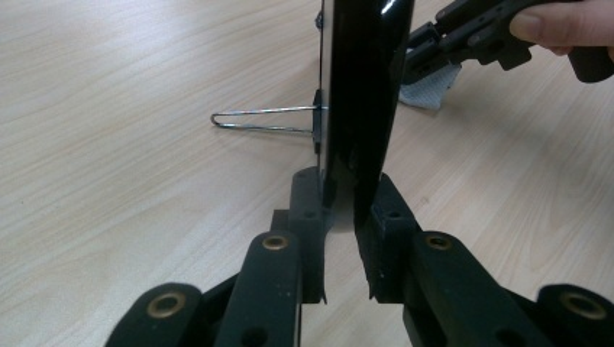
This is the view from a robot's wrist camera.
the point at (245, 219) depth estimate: 7.4 inches
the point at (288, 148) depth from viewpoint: 8.5 inches
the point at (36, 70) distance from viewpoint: 8.2 inches
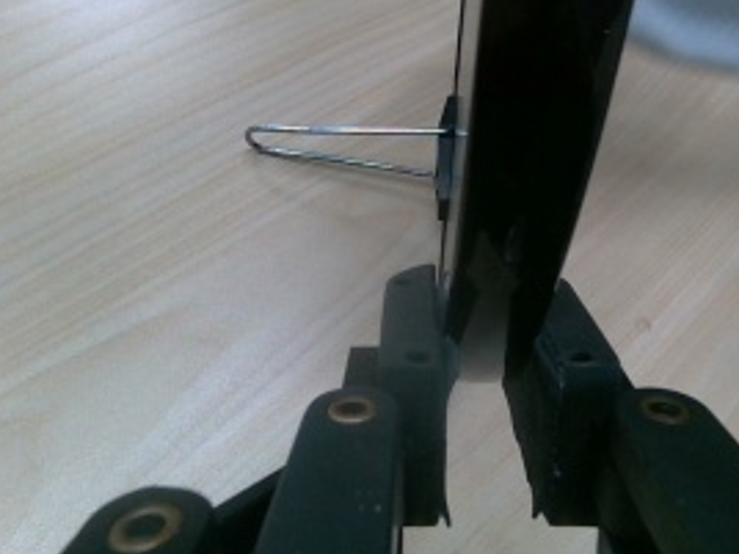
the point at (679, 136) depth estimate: 10.0 inches
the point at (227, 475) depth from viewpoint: 6.7 inches
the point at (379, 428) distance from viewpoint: 2.7 inches
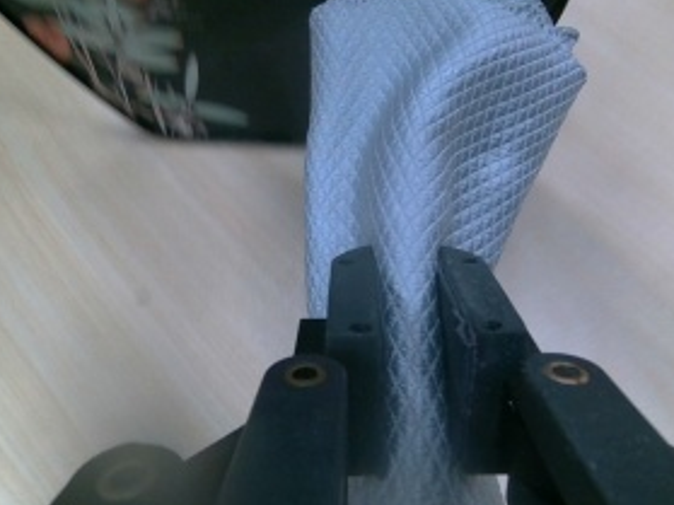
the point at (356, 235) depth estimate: 4.1 inches
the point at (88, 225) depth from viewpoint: 8.1 inches
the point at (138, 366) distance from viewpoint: 7.2 inches
